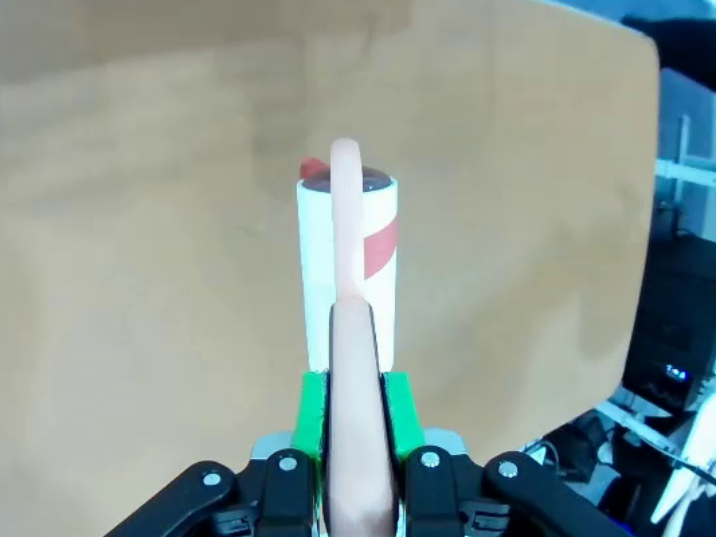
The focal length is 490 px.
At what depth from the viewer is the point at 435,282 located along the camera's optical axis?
0.484 m

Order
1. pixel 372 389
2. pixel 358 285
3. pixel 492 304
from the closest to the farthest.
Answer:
1. pixel 372 389
2. pixel 358 285
3. pixel 492 304

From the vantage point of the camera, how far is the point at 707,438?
4.774ft

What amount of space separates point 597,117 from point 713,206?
8.815 feet

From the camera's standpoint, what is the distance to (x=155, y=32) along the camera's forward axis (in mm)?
301

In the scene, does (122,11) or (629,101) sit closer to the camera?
(122,11)

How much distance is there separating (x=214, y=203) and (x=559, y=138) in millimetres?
393

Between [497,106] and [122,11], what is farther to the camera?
[497,106]

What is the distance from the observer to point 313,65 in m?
0.365

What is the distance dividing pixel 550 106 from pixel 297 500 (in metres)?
0.524

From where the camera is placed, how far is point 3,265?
0.290 m

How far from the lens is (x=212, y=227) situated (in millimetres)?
364

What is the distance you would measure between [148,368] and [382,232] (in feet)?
0.902

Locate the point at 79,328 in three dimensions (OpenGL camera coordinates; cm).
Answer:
(-21.3, -4.6, -33.1)

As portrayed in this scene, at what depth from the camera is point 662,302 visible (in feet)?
5.017

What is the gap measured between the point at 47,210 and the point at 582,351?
681 millimetres

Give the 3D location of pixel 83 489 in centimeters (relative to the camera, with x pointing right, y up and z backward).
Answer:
(-24.8, -20.0, -36.1)

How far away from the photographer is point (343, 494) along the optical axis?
0.103 metres

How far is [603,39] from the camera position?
0.523 m

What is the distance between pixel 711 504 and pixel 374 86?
2.417m

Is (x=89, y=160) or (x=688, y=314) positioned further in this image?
(x=688, y=314)

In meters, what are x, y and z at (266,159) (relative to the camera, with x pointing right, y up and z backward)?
(-0.071, 0.085, -0.369)

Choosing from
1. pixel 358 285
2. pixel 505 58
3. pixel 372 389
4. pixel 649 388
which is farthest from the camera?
pixel 649 388
